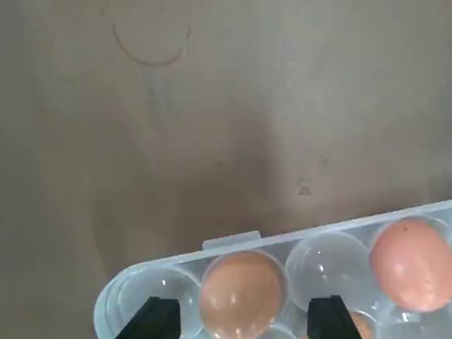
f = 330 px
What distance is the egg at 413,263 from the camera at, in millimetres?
161 mm
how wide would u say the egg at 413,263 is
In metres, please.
0.041 m
